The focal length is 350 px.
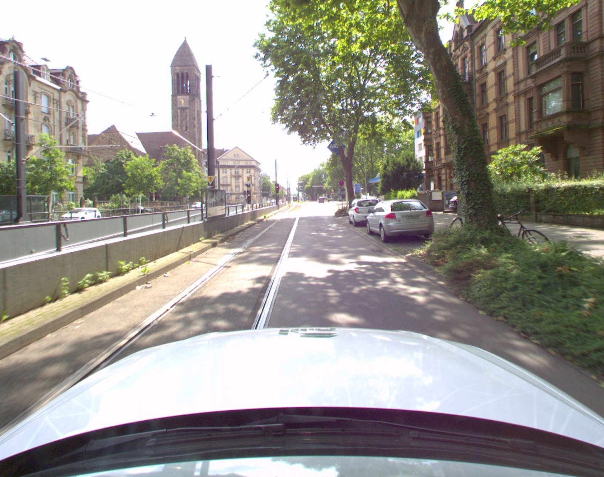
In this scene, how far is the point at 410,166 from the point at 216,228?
30702 mm

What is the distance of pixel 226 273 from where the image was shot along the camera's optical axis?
24.1ft

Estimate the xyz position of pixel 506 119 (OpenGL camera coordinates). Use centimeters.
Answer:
(1603, 920, -2626)

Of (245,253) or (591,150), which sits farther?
(591,150)

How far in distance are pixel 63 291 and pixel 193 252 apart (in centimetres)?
445

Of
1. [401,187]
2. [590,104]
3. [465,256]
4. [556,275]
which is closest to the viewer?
[556,275]

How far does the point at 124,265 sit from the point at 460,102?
26.2 ft

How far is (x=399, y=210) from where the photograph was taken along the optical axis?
11.4 metres

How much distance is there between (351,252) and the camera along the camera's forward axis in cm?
991

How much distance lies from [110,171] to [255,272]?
70.1 metres

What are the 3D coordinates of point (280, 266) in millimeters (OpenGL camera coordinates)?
(-479, -607, -7983)

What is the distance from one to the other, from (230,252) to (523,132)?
957 inches

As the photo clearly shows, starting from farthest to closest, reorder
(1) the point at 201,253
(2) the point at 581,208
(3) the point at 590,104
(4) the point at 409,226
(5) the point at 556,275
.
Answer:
(3) the point at 590,104
(2) the point at 581,208
(4) the point at 409,226
(1) the point at 201,253
(5) the point at 556,275

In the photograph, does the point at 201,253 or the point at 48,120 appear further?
the point at 48,120

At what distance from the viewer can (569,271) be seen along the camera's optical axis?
15.0 feet

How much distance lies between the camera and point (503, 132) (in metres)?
27.1

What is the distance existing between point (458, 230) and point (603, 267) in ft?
11.4

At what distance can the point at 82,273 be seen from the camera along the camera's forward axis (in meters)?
5.72

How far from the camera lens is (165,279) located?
22.9 ft

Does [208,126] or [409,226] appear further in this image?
[208,126]

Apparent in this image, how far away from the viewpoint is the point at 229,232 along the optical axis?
15401 mm

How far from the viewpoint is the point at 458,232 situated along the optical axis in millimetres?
7326

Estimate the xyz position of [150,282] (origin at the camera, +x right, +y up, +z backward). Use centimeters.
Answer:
(-289, -80, -679)
